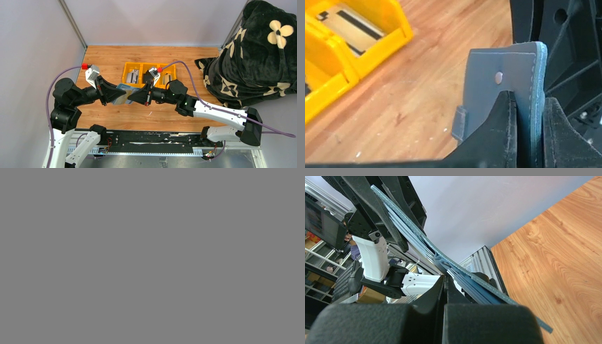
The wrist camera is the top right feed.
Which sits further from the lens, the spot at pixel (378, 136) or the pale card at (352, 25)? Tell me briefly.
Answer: The pale card at (352, 25) is further away.
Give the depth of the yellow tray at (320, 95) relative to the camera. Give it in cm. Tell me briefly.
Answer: About 52.0cm.
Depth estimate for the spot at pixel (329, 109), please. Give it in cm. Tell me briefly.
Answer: Roughly 55.6cm from the viewpoint.
